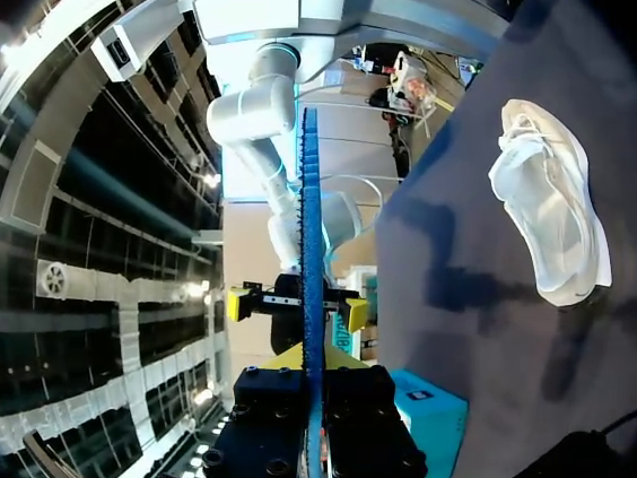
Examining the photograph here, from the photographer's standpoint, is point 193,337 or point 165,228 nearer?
point 165,228

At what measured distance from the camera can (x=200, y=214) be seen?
495.8cm

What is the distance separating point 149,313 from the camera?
3.44 m

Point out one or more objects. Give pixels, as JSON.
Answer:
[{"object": "shoe", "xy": [551, 207]}, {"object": "insole", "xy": [314, 225]}]

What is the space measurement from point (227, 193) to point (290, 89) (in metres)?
1.82

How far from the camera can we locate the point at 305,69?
22.35 inches

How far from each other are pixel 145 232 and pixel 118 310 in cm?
147.2

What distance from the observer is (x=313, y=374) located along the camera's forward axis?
0.08 m

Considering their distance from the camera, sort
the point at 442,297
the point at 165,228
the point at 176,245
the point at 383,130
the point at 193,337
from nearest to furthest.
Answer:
the point at 442,297, the point at 383,130, the point at 165,228, the point at 176,245, the point at 193,337

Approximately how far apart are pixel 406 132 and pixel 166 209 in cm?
414.8

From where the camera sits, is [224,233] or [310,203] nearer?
[310,203]

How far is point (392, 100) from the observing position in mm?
2126

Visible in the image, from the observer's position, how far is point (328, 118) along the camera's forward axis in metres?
2.56

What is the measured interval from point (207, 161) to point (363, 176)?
157.07 inches

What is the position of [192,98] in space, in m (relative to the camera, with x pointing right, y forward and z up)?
(-2.467, 3.655, 2.809)

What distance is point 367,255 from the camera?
87.87 inches

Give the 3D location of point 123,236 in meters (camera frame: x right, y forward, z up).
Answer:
(-3.128, 2.904, 0.087)

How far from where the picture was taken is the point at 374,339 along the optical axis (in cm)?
173.3
